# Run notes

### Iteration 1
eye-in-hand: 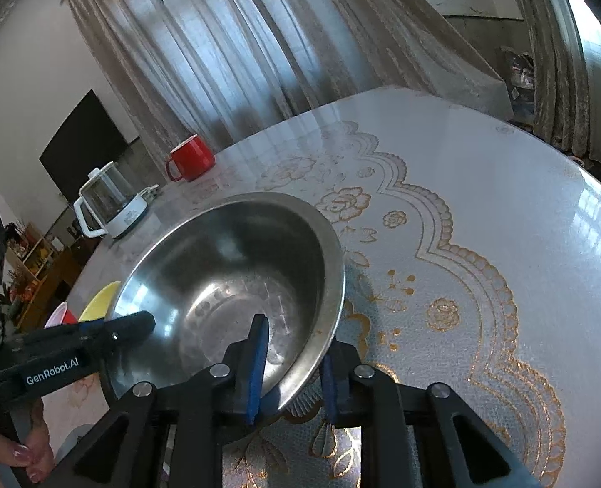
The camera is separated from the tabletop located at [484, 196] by 16.9 cm.
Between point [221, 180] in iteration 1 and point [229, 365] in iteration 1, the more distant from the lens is point [221, 180] in iteration 1.

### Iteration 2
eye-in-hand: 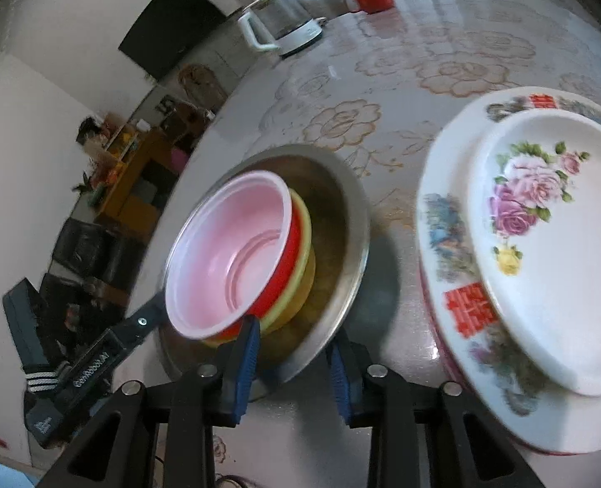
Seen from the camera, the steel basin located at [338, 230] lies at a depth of 12.2 cm.
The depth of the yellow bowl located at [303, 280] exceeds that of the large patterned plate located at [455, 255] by 2.8 cm.
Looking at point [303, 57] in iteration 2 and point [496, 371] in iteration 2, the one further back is point [303, 57] in iteration 2.
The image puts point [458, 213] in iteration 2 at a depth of 10.2 cm.
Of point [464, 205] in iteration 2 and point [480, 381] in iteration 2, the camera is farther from point [464, 205] in iteration 2.
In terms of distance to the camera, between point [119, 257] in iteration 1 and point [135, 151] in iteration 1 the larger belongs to point [135, 151] in iteration 1.
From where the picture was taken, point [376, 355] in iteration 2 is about 12.8 cm away.
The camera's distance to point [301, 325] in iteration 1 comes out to 15.0 cm.
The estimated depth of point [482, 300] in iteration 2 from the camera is 8.0 cm.
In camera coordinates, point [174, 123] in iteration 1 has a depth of 150.1 cm.
